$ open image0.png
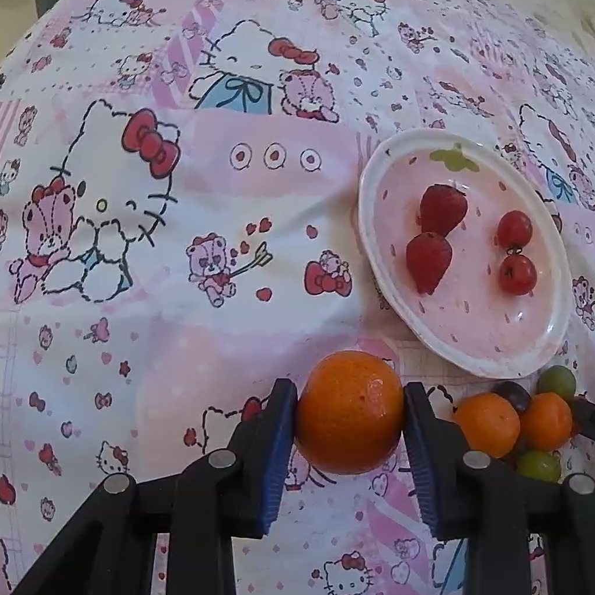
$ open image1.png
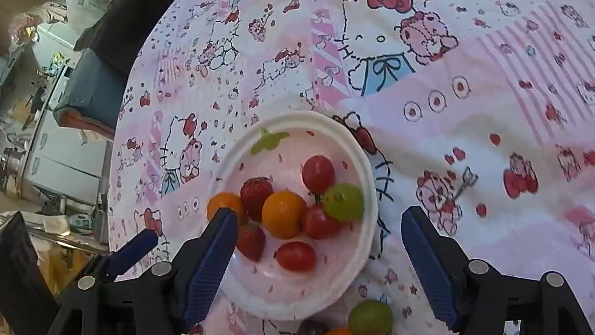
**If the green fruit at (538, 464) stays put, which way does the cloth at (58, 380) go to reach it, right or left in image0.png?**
Right

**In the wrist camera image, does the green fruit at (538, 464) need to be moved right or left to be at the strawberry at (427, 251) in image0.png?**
Left

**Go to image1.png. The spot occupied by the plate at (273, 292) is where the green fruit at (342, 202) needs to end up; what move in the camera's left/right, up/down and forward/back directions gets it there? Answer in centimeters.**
6.1cm left; 9.6cm down; 2.7cm forward

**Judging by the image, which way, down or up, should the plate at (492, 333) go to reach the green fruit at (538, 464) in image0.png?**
Down

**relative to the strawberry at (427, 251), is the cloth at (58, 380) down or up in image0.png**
Down

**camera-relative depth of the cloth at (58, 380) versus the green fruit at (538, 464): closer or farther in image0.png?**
Closer

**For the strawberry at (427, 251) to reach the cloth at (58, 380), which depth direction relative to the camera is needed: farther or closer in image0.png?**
Closer

